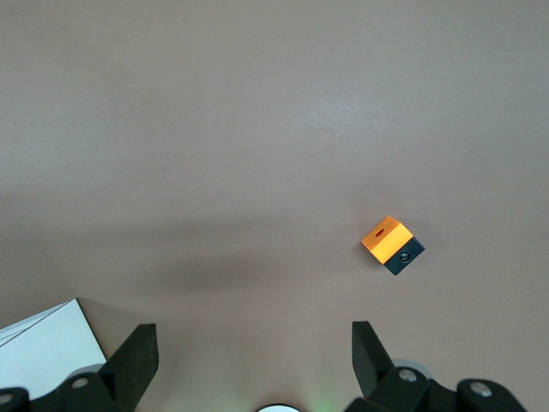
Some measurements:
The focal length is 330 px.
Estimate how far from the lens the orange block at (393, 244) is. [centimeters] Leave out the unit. 56.5
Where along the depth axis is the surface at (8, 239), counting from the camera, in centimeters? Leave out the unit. 66.6
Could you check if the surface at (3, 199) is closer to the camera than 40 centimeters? no
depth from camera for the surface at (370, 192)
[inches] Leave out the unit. 24.7
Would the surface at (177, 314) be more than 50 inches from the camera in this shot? no
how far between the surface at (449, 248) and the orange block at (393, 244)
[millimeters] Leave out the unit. 156
